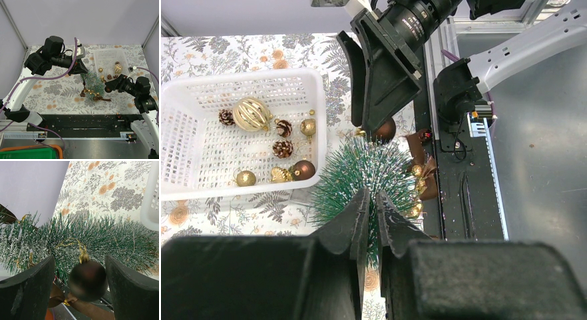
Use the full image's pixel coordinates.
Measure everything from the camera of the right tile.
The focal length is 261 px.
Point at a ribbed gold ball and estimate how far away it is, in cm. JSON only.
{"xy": [251, 114], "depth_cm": 55.7}
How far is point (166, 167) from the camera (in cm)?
54.5
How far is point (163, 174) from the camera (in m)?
0.53
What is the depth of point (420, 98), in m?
0.65
